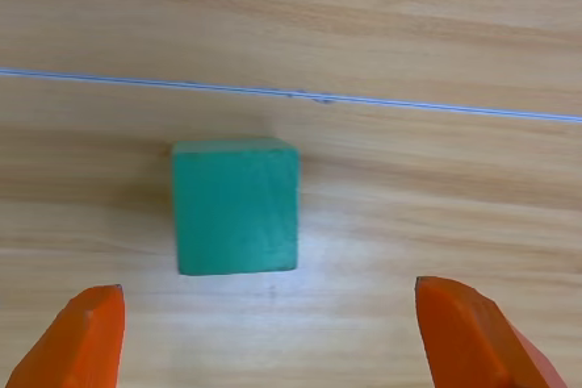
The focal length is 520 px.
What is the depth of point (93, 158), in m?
0.193
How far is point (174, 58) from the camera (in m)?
0.184
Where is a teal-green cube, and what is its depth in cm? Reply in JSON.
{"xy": [235, 207], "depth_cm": 16.3}
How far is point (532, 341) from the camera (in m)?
0.243
